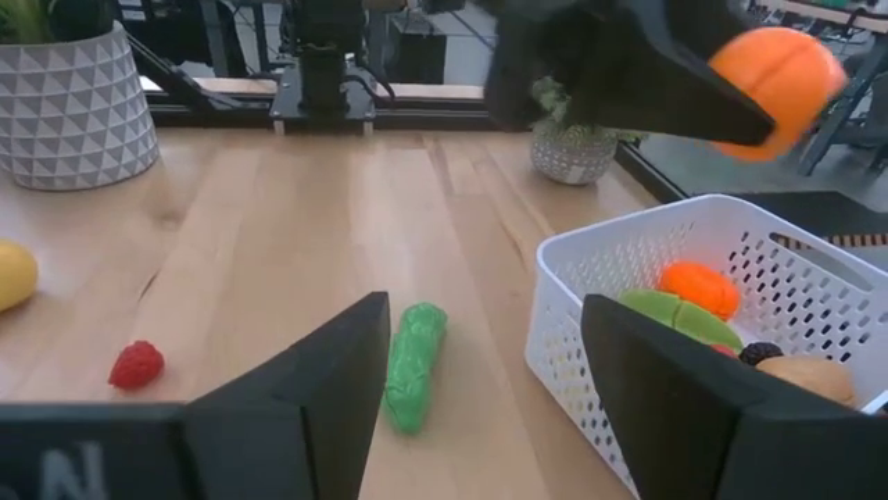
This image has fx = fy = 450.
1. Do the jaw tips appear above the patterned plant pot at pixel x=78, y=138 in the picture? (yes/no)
No.
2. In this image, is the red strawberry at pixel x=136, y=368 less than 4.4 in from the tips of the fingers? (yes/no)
No.
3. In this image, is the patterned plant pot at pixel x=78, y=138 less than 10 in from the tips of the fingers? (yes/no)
No.
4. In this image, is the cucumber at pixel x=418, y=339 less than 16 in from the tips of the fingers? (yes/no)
Yes.
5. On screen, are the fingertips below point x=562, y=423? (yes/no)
No.
